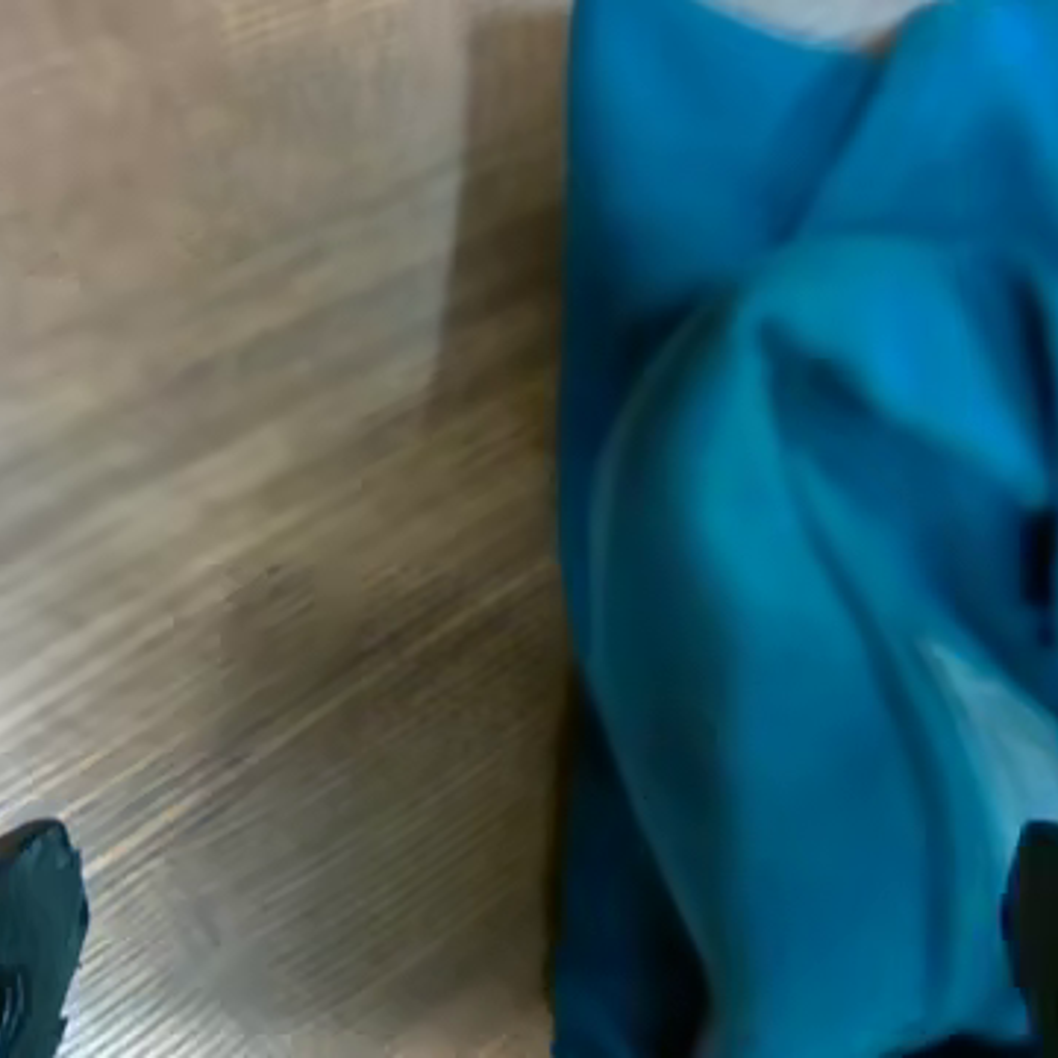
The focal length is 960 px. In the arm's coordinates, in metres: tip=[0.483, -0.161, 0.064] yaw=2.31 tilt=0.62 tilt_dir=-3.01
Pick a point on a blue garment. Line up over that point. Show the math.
Blue garment: pixel (1024, 454)
Spot straight below the gripper: (382, 742)
Gap right in the image ≈ 0.139 m
Gap up in the image ≈ 0.056 m
Image right, in the arm's axes = (cos(yaw), sin(yaw)) = (cos(2.31), sin(2.31)) = (-0.674, 0.739)
Image up, in the arm's axes = (-sin(yaw), cos(yaw)) = (-0.739, -0.674)
Move = gap right · image right + gap up · image up = 0.139 · (-0.674, 0.739) + 0.056 · (-0.739, -0.674) = (-0.135, 0.065) m
Target = tip + move = (0.483, -0.161) + (-0.135, 0.065) = (0.348, -0.096) m
Distance to move = √((-0.135)² + 0.065²) = 0.150 m
Lined up already (within 0.02 m)? 0.150 ≥ 0.02, so no
